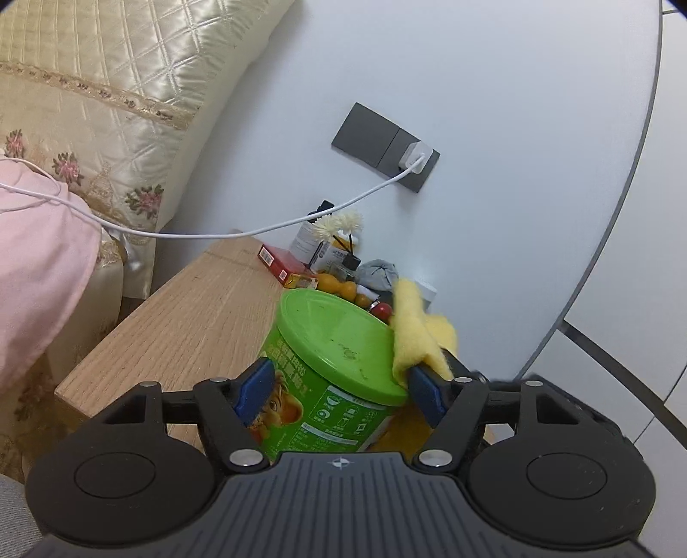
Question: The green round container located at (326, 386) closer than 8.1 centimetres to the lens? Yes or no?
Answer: no

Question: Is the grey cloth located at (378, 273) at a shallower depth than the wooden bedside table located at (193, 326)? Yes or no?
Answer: no

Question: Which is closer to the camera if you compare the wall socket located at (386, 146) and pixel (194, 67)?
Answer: pixel (194, 67)

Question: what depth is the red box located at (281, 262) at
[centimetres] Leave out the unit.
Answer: 41.8

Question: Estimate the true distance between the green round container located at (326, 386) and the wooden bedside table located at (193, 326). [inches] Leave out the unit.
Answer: 6.0

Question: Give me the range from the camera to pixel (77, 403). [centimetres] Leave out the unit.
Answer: 11.4

